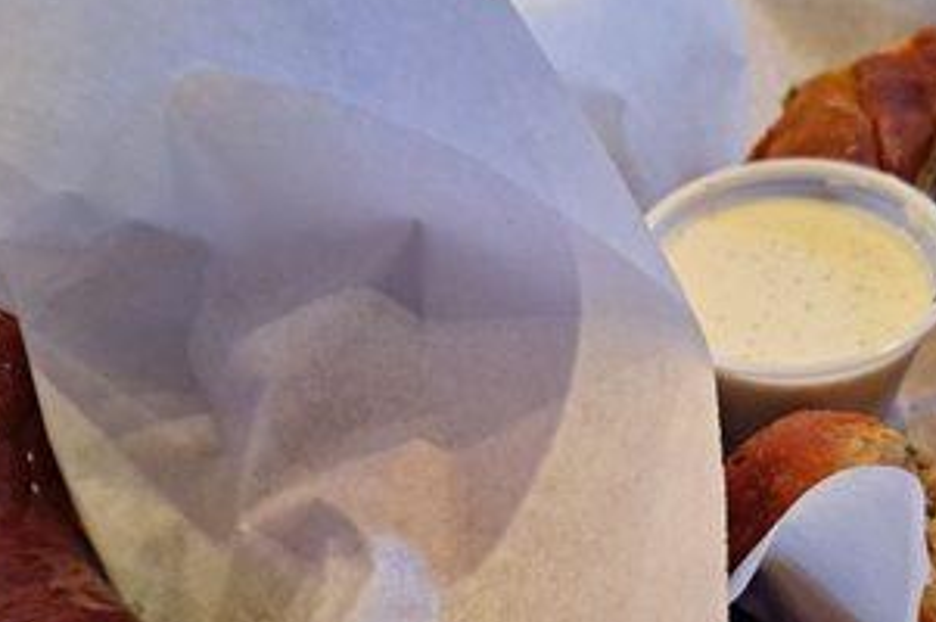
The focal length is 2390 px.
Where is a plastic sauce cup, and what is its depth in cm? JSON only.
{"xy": [847, 371], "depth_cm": 46.8}
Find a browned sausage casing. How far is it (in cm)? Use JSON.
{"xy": [17, 598], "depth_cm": 40.2}
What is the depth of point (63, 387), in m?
0.438
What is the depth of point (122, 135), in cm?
42.0
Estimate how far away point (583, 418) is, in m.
0.401
